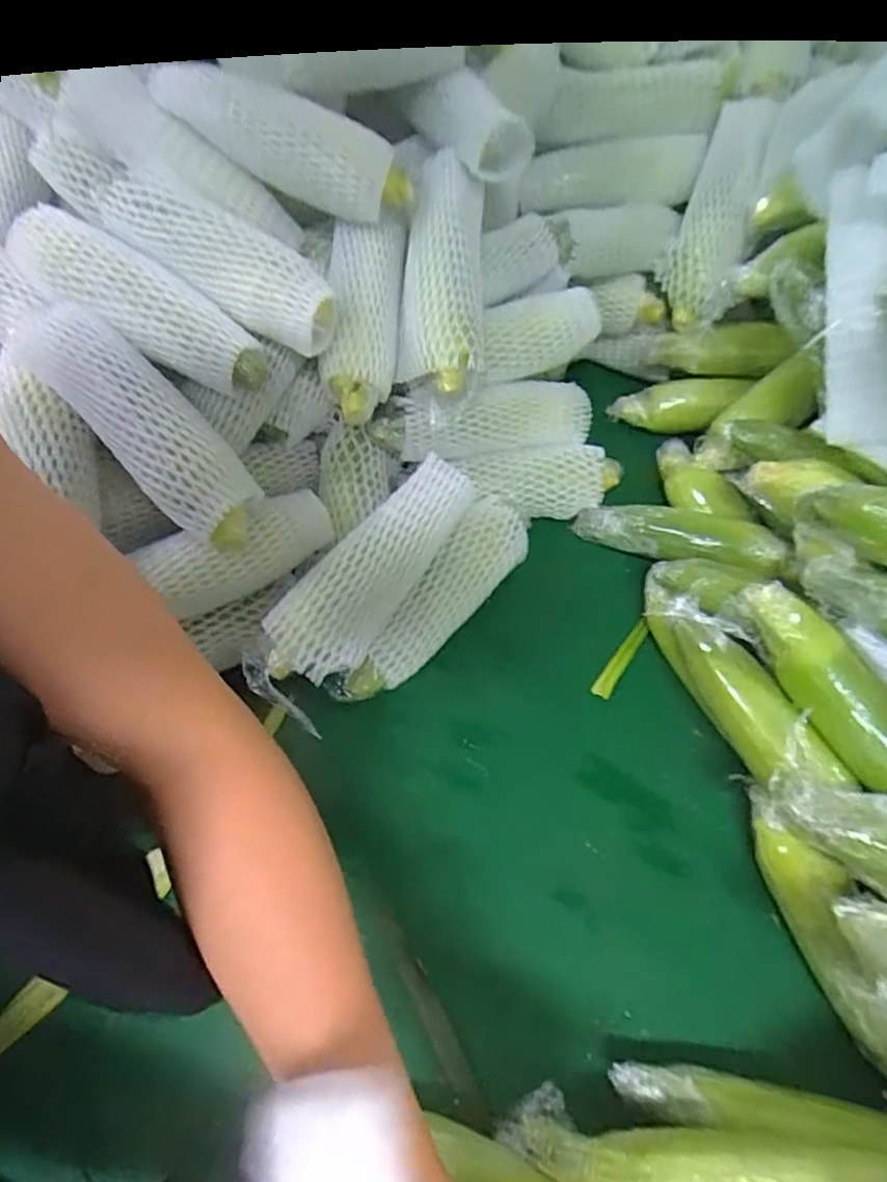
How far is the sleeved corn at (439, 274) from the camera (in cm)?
58.8
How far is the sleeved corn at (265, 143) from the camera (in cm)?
56.6
